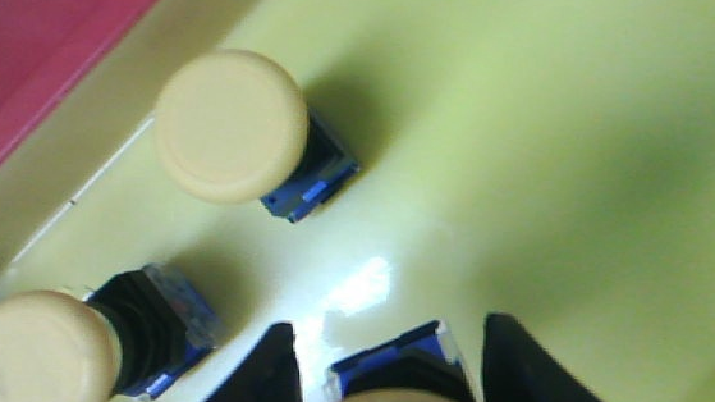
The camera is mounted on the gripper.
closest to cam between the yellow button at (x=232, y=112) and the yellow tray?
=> yellow button
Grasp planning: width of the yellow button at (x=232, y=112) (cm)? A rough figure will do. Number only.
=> 4
